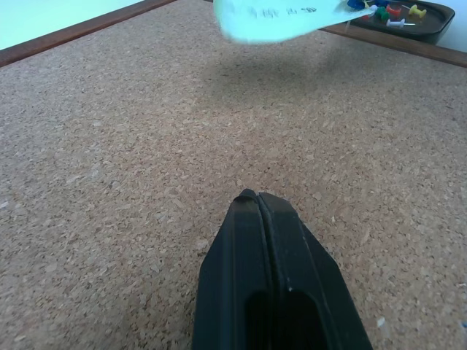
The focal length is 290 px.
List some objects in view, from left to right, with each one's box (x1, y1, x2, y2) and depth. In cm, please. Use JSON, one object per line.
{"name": "black plastic tray", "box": [351, 1, 455, 44], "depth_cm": 23.6}
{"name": "colorful push pin", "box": [375, 7, 390, 22], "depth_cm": 24.5}
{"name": "colorful push pin", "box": [386, 19, 405, 28], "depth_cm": 23.3}
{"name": "colorful push pin", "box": [386, 4, 401, 18], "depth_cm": 24.6}
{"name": "colorful push pin", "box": [409, 5, 427, 18], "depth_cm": 25.2}

